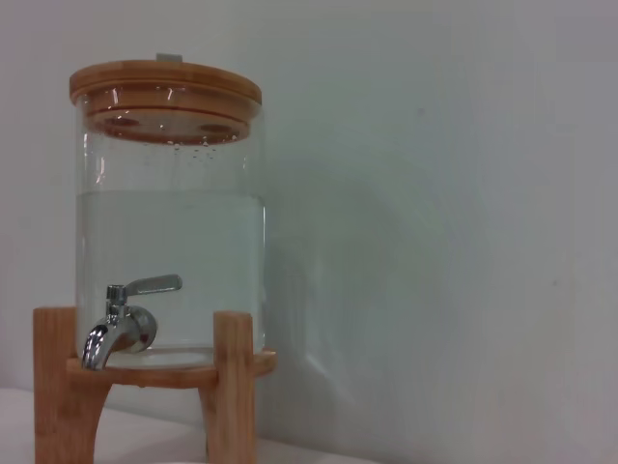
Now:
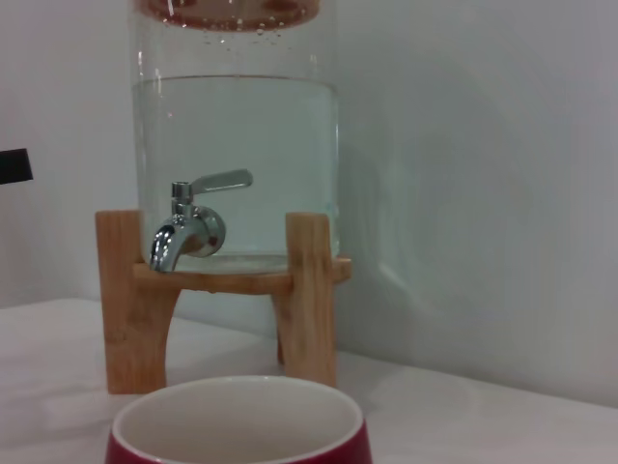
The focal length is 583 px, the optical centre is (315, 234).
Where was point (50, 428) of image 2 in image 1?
out of view
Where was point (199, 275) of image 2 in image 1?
[129, 370]
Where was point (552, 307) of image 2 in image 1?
[456, 397]
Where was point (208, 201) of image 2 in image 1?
[141, 301]
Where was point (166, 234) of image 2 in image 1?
[99, 333]
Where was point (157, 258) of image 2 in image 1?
[89, 356]
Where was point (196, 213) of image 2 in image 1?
[129, 312]
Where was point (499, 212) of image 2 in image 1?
[409, 308]
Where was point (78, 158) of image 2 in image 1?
[19, 246]
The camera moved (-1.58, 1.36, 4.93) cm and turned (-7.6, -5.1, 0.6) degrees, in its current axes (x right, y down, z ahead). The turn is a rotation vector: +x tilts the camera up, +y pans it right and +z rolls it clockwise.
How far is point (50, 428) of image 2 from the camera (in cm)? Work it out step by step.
In image 1: out of view, so can't triangulate
Estimated depth ≈ 40.2 cm
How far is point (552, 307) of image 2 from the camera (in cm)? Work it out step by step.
In image 1: (456, 397)
Lens distortion: small
Corrected for the turn = (456, 397) rotated by (7.6, 5.1, -0.6) degrees = (509, 317)
Disparity in x = 509 - 552 = -43 px
Pixels from centre = 509 - 315 = 194 px
Depth = (focal length * move right - pixels from centre * move ahead) / disparity = (583 * (-1.58) - 194 * 4.93) / (-43) = (-921.14 - 956.42) / (-43) = -1877.56 / (-43) = 43.7 cm
